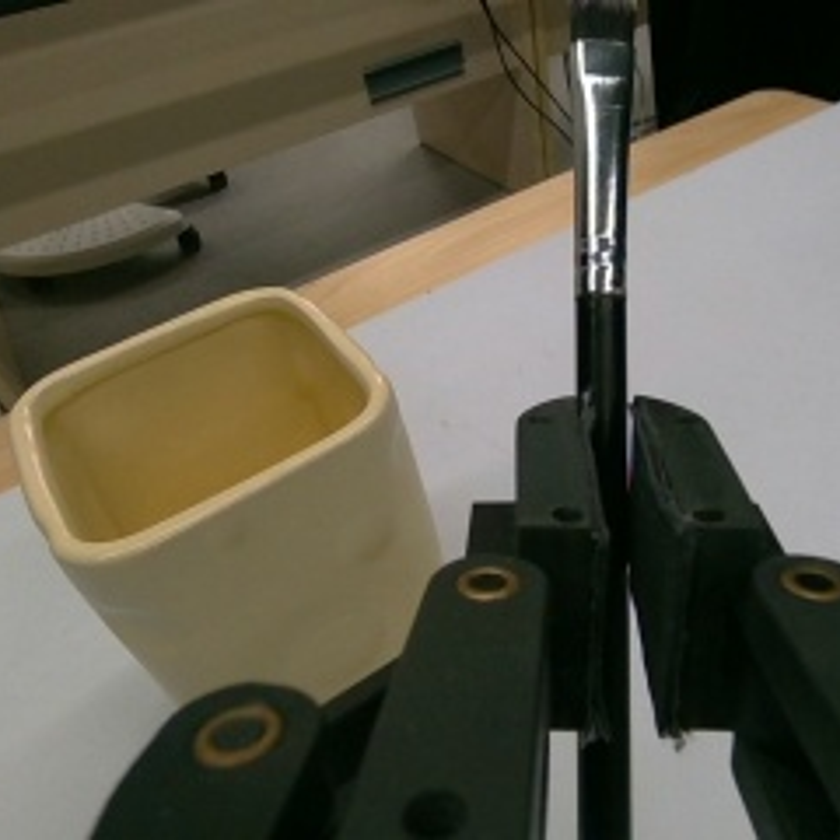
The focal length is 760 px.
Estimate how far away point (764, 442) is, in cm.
30.8
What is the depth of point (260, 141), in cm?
131.4
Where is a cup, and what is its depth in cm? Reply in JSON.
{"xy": [215, 460], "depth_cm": 24.0}
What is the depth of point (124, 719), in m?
0.24
